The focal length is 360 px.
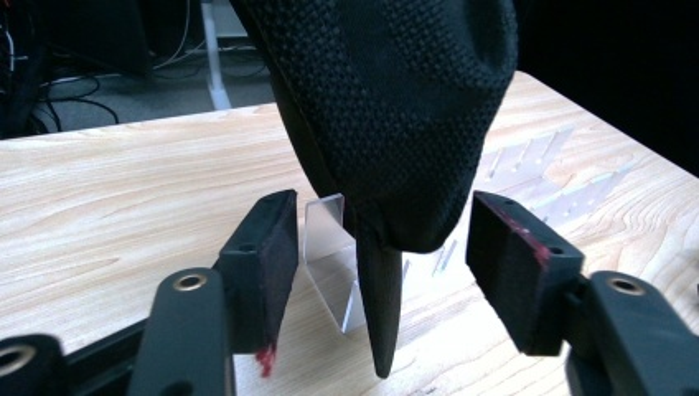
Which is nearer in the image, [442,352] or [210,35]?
[442,352]

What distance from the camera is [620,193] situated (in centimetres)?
40.3

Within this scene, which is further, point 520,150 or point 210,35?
point 210,35

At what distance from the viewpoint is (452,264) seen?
26.0 centimetres

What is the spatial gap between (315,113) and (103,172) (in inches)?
12.94

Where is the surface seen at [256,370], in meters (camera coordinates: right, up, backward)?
(-0.059, -0.106, -0.221)

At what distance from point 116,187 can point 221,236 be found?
111 millimetres

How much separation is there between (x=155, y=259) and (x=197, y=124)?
6.96 inches

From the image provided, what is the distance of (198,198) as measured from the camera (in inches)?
12.31

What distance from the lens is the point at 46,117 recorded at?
1.36 meters

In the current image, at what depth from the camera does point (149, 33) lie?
63.50 inches

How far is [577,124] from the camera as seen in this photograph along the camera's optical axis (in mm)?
506

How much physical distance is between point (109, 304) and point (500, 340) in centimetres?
27.3

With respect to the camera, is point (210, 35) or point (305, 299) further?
point (210, 35)

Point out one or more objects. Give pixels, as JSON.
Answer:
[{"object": "clear plastic stand", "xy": [330, 264]}]

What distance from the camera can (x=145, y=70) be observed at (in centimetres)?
135.0

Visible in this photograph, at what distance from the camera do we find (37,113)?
1350 millimetres

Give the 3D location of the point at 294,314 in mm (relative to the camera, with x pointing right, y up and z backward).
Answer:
(-40, -80, -250)
